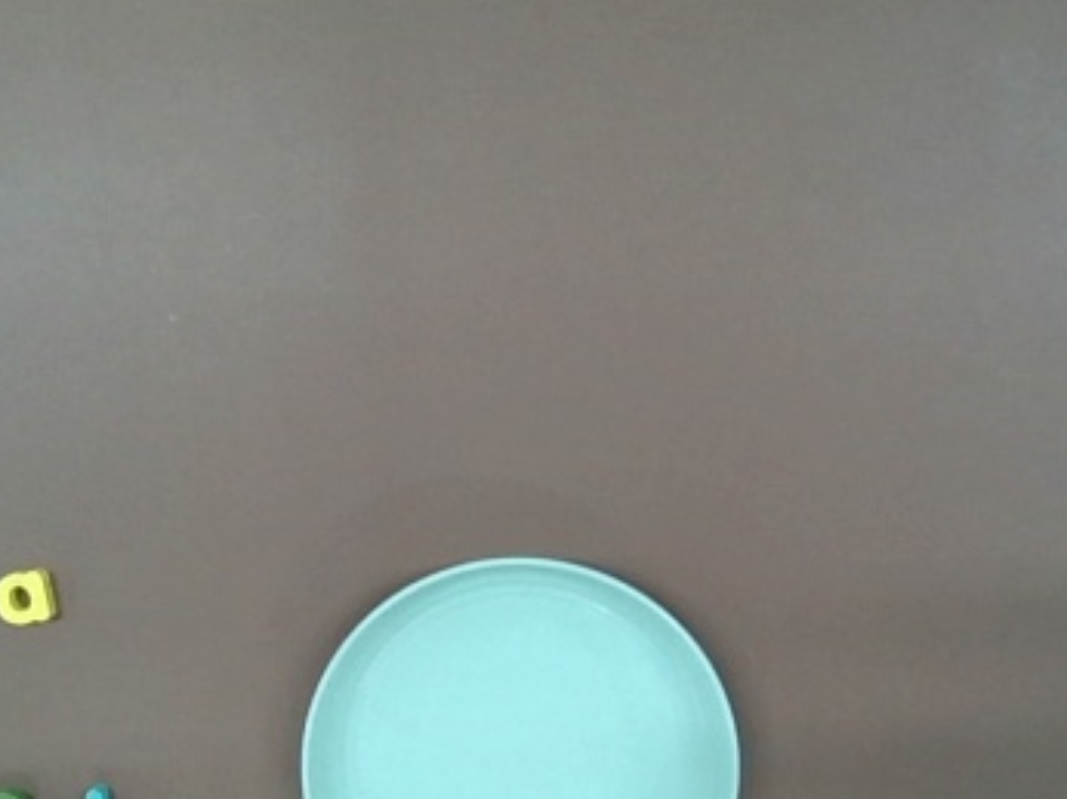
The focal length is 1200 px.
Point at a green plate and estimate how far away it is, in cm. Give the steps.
Location: (516, 763)
Opposite edges: (300, 768), (741, 768)
Size in the image = 741 - 300 = 441 px
Physical size ≈ 20.0 cm
Depth = focal length · physical size / size in the image = 1200 · 20.0 / 441 = 54.4 cm
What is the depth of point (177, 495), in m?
0.55
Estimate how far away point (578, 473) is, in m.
0.54
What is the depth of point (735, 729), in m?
0.56
